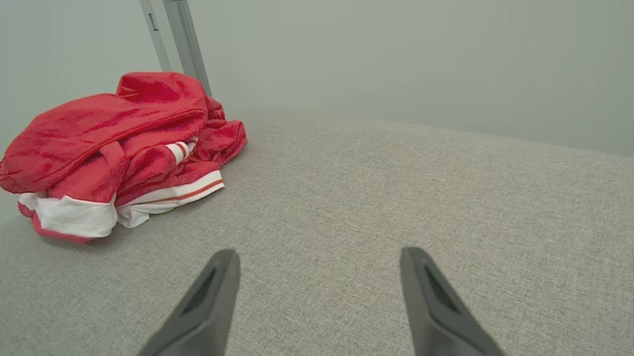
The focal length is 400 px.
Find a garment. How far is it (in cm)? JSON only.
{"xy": [120, 157], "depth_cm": 33.0}
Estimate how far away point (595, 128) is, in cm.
62.3
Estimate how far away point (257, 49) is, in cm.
92.9
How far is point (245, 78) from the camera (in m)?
0.999
